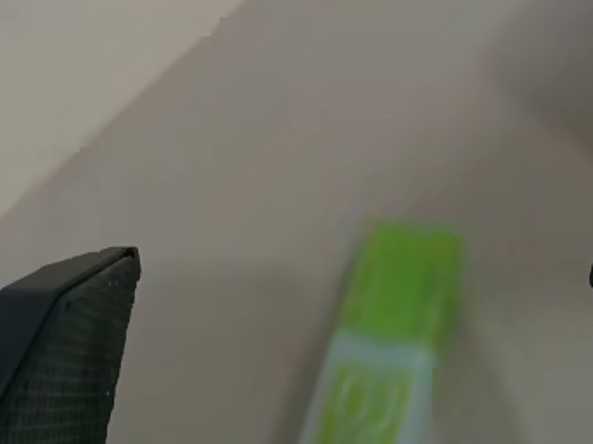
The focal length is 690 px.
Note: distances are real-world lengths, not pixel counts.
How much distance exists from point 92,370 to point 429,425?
2.90 inches

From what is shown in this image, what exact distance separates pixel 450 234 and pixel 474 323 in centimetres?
1.9

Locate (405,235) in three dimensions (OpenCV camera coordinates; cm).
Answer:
(2.3, 0.3, 14.5)

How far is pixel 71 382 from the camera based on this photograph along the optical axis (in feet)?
0.249

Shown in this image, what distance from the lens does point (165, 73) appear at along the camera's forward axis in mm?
214

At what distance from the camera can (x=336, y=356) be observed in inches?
5.11

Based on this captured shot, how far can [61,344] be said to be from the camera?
73mm

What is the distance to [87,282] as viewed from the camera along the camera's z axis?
3.24 inches

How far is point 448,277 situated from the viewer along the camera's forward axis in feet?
0.446

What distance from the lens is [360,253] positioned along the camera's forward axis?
15.3 cm

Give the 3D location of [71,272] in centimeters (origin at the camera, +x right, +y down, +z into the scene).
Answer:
(-2.7, 0.6, 8.4)

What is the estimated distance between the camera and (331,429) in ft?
0.400

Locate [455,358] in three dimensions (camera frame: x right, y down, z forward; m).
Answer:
(0.032, 0.028, 0.137)

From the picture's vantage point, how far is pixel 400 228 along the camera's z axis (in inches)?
5.76

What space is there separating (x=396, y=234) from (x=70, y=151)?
102mm
